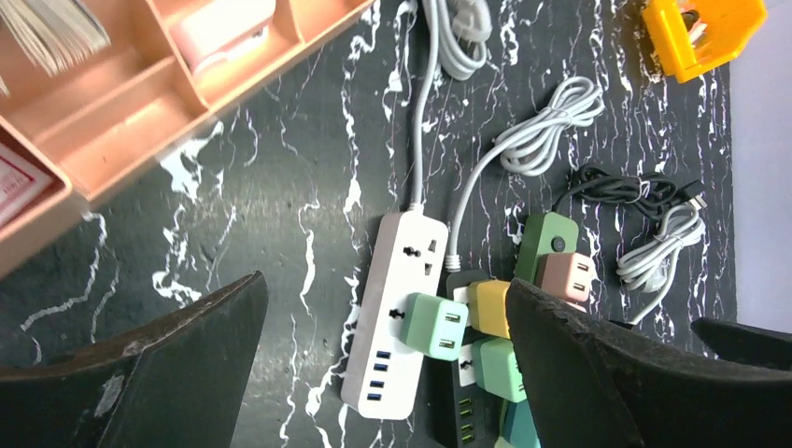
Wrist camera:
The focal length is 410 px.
Prompt: Does the left half of the photo contain less or more of the green socket strip near column 551, row 231 than the right half?
Options: more | less
Response: less

Prompt: Suppose a fan blew on the green socket strip near column 551, row 231 from the side that faces away from the centre of the picture. Which way would it get pushed, right or left?
Options: right | left
Response: left

